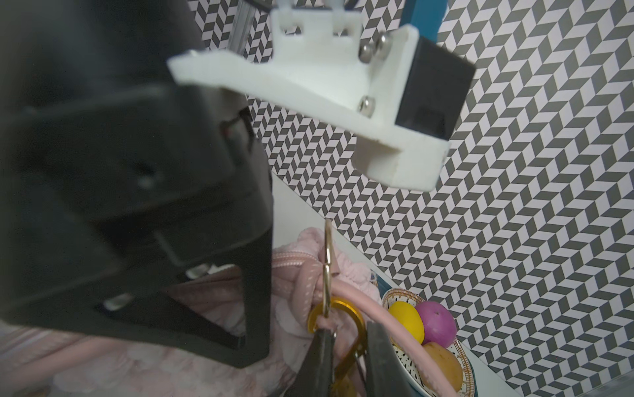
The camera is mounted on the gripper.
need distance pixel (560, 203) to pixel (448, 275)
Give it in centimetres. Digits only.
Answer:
22.5
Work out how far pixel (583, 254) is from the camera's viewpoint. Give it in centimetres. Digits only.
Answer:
38.6
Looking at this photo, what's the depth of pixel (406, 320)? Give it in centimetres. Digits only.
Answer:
39.0
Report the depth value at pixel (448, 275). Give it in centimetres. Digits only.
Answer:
48.5
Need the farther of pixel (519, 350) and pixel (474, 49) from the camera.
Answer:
pixel (519, 350)
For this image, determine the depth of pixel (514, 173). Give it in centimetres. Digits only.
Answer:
40.7
